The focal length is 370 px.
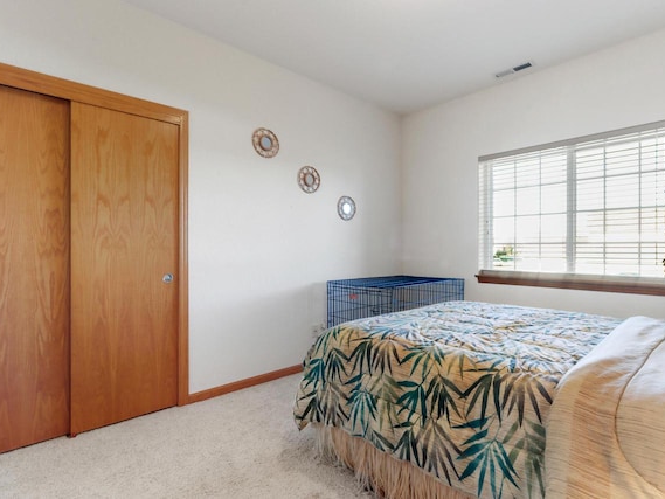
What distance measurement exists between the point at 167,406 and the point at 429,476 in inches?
76.2

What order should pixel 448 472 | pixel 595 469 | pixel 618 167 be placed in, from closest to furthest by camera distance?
pixel 595 469 → pixel 448 472 → pixel 618 167

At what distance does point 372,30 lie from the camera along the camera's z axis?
2.60 metres

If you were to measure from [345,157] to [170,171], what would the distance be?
67.9 inches

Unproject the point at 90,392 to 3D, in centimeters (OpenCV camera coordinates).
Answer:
(-146, 86, 228)

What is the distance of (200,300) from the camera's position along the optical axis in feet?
8.99

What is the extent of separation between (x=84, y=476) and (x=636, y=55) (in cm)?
431

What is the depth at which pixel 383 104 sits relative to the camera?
13.0 feet

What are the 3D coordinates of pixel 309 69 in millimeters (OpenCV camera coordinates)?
(-199, -1559, 3211)

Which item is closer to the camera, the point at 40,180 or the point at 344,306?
the point at 40,180

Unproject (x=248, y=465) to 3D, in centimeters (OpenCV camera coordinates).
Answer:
(-42, 109, 189)

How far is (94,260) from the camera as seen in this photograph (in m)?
2.30

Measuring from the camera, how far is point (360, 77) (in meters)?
3.34

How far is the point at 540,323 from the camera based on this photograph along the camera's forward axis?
1.97 meters

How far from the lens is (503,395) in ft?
4.00

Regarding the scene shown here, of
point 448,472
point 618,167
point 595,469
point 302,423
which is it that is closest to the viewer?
point 595,469

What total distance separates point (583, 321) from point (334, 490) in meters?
1.55

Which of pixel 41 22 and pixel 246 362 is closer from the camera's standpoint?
pixel 41 22

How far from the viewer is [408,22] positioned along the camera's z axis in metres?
2.49

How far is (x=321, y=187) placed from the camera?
11.5 feet

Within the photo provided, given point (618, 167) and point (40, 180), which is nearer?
point (40, 180)

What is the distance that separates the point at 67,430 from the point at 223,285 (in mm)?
1248

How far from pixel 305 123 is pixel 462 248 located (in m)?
1.95
